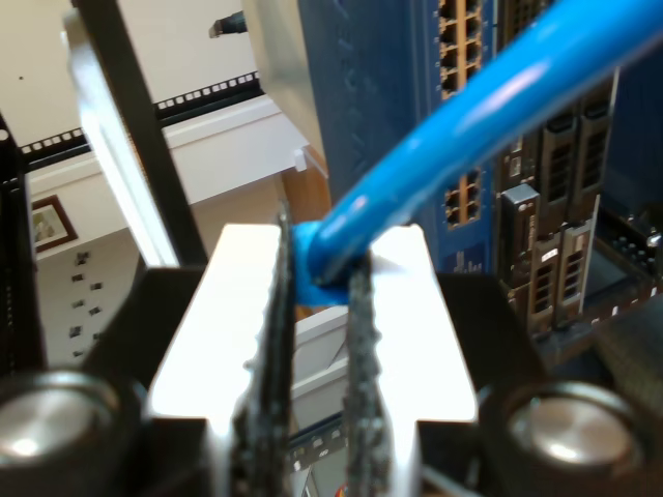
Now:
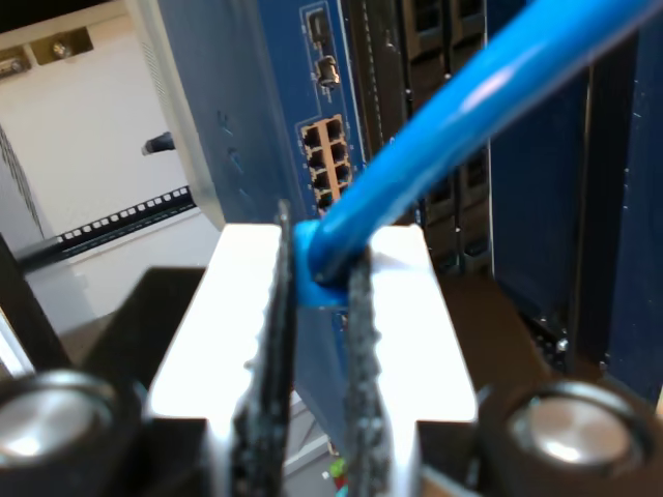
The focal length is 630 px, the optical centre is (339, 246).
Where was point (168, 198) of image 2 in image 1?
[233, 84]
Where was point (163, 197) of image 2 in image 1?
[228, 82]
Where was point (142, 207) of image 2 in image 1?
[207, 91]
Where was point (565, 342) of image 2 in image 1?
[656, 238]
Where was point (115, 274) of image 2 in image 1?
hidden
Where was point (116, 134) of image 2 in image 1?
[170, 34]
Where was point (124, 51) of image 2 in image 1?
out of view
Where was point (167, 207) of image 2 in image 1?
[232, 94]
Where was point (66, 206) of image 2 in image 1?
hidden
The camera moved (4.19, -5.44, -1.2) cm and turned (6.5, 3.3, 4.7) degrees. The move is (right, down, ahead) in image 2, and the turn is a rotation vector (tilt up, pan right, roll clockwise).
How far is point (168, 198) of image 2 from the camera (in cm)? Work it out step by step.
In image 1: (233, 84)
Lens distortion: small
Corrected for the turn = (233, 84) rotated by (-6.5, -3.3, -4.7) degrees = (188, 167)
Disparity in y = 167 - 198 = -31 px
Pixels from centre = 167 - 246 = -79 px
Depth = (focal length × move down - pixels from centre × move ahead) / disparity = (630 × (-5.44) - (-79) × (-1.2)) / (-31) = (-3427.2 - 94.8) / (-31) = -3522 / (-31) = 113.6 cm
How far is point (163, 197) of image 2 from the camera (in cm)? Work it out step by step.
In image 1: (228, 82)
Lens distortion: small
Corrected for the turn = (228, 82) rotated by (-6.5, -3.3, -4.7) degrees = (183, 166)
Disparity in y = 166 - 197 = -31 px
Pixels from centre = 166 - 246 = -80 px
Depth = (focal length × move down - pixels from centre × move ahead) / disparity = (630 × (-5.44) - (-80) × (-1.2)) / (-31) = (-3427.2 - 96) / (-31) = -3523.2 / (-31) = 113.7 cm
